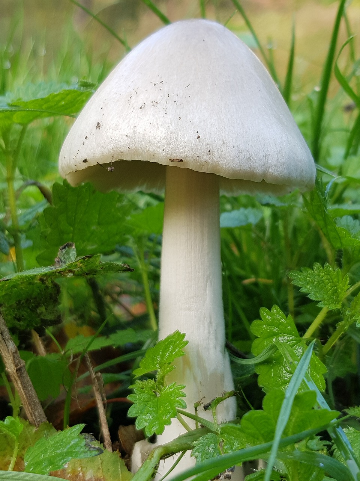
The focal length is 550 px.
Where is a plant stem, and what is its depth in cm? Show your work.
Location: (12, 197)
Edges: (18, 269), (22, 127)
Size in pixels = sqrt((22 - 18)^2 + (269 - 127)^2) = 142 px
Real size: about 5.6 cm
Distance from the camera = focal length * real size / size in pixels = 550 * 5.6 / 142 = 21.7 cm
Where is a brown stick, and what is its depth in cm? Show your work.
Location: (99, 404)
Edges: (87, 353), (111, 452)
Size in pixels = sqrt((111 - 87)^2 + (452 - 353)^2) = 102 px
Real size: about 3.4 cm
Distance from the camera = focal length * real size / size in pixels = 550 * 3.4 / 102 = 18.3 cm
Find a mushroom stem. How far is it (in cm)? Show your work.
Location: (195, 289)
Edges: (188, 170), (203, 416)
Size in pixels = sqrt((203 - 188)^2 + (416 - 170)^2) = 246 px
Real size: about 9.0 cm
Distance from the camera = focal length * real size / size in pixels = 550 * 9.0 / 246 = 20.1 cm
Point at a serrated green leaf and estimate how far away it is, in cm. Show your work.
Location: (82, 221)
Edges: (41, 233), (128, 207)
Size in pixels = sqrt((128 - 41)^2 + (233 - 207)^2) = 91 px
Real size: about 3.5 cm
Distance from the camera = focal length * real size / size in pixels = 550 * 3.5 / 91 = 21.2 cm
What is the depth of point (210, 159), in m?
0.164
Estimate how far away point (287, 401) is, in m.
0.135
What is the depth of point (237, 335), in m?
0.250
